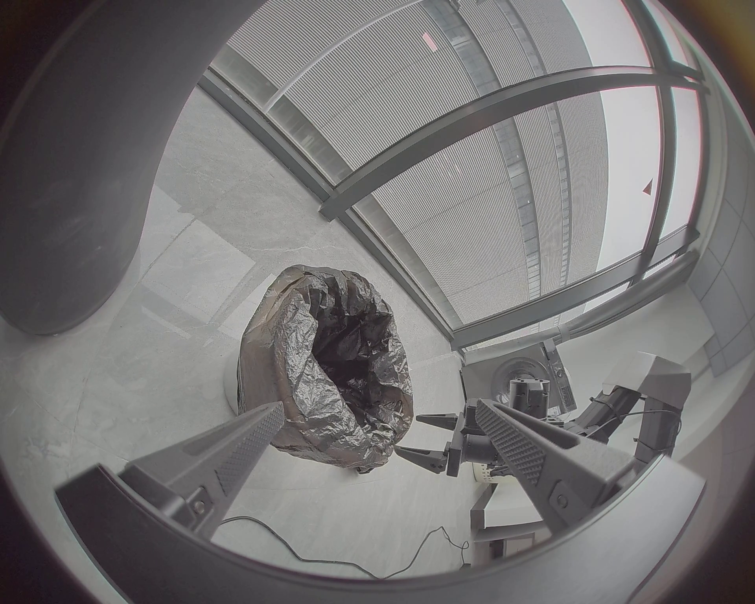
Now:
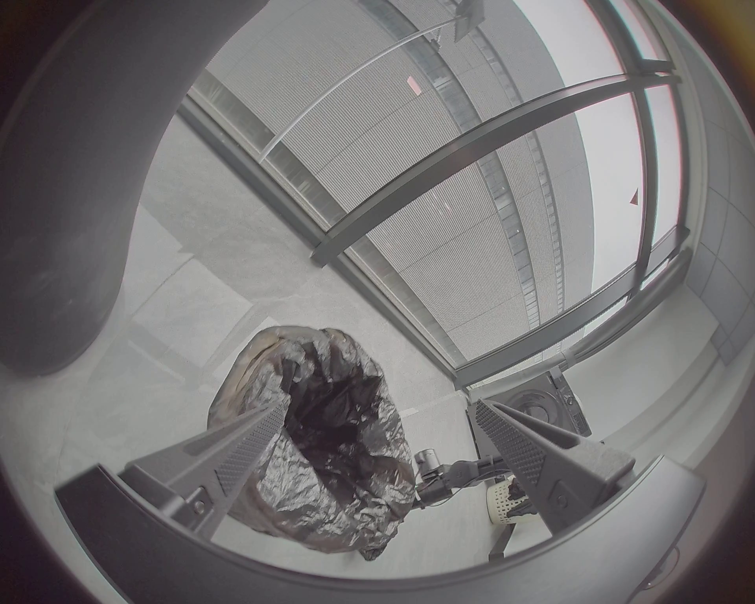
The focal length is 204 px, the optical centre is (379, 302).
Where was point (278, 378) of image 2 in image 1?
[307, 305]
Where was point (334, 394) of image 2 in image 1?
[348, 331]
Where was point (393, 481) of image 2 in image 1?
[398, 410]
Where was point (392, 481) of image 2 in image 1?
[397, 410]
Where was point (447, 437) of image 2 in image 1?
[440, 393]
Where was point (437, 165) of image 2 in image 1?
[451, 126]
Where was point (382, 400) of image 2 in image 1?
[392, 337]
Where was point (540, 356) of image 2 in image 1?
[536, 327]
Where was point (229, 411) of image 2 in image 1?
[263, 334]
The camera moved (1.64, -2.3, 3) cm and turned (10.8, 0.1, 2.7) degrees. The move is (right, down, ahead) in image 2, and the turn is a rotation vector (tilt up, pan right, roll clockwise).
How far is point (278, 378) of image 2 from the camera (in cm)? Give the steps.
Same point in image 1: (307, 305)
Lens distortion: too large to triangulate
Depth by eye ≈ 16.2 cm
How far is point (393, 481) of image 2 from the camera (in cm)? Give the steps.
Same point in image 1: (398, 410)
Lens distortion: too large to triangulate
Depth by eye ≈ 20.2 cm
